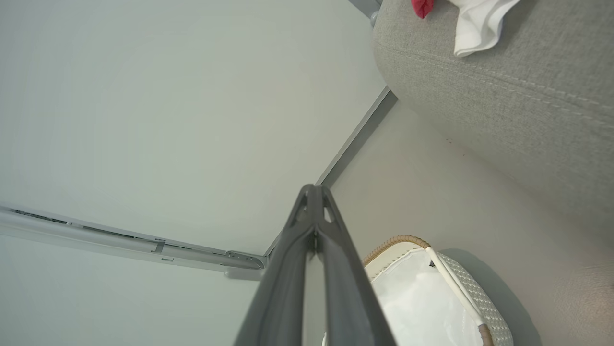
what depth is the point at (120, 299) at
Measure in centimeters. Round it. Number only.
62

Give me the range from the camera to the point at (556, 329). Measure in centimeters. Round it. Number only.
30

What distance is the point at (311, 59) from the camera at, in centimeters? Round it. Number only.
62

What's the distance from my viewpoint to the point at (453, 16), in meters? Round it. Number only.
0.21

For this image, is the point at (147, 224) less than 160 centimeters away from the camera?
yes

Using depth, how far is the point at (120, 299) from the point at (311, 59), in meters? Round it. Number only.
0.82

